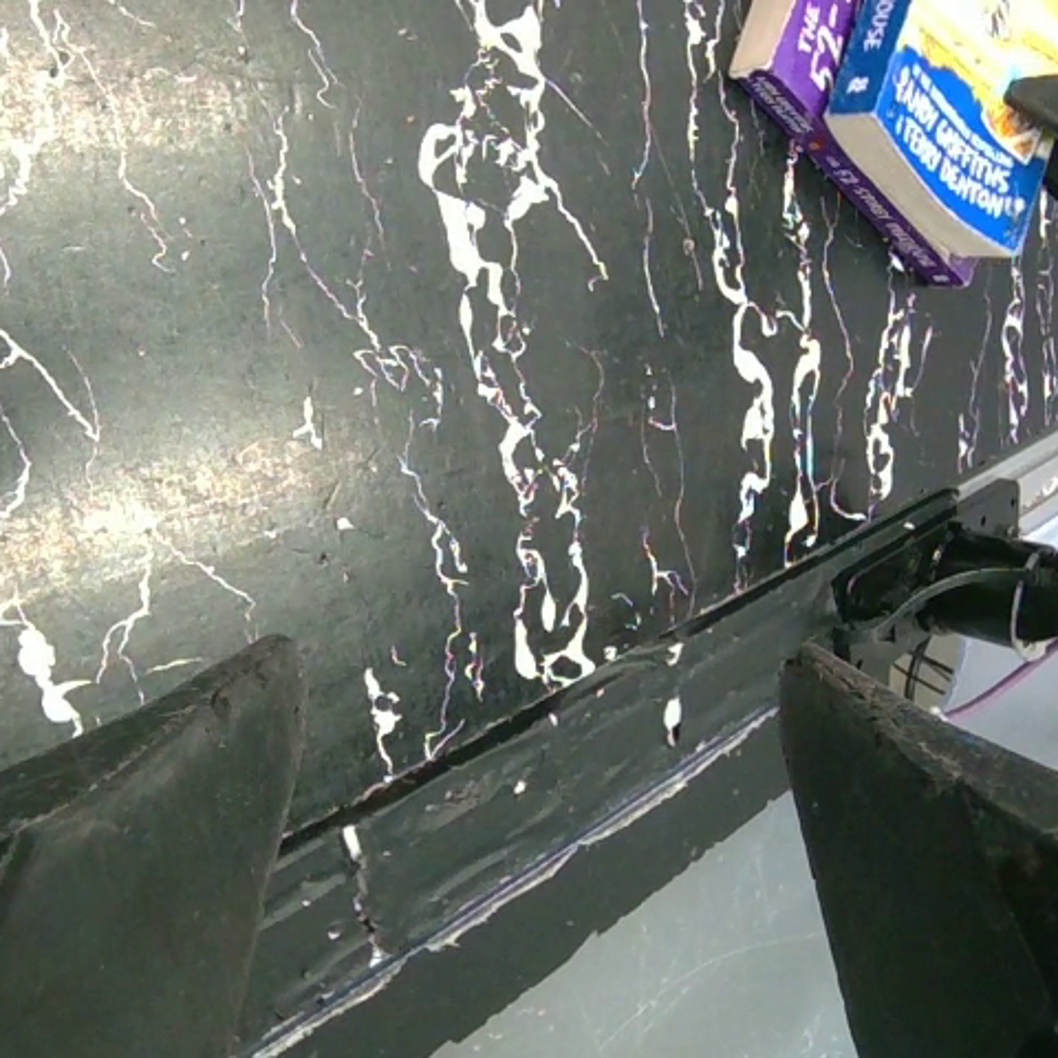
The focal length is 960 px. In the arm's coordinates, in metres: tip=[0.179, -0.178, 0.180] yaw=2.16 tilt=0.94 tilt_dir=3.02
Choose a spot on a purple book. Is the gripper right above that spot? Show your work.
Purple book: pixel (787, 65)
Where the gripper would land: (153, 501)
Gap right in the image: about 0.254 m
Gap up in the image: about 0.153 m
Image right, in the arm's axes = (cos(yaw), sin(yaw)) = (cos(2.16), sin(2.16)) = (-0.556, 0.831)
Image up, in the arm's axes = (-sin(yaw), cos(yaw)) = (-0.831, -0.556)
Move = gap right * image right + gap up * image up = 0.254 * (-0.556, 0.831) + 0.153 * (-0.831, -0.556) = (-0.268, 0.126) m
Target = tip + move = (0.179, -0.178) + (-0.268, 0.126) = (-0.089, -0.052) m
Length of the move = sqrt((-0.268)^2 + 0.126^2) = 0.296 m
Lined up (within 0.02 m)? 0.296 >= 0.02, so no
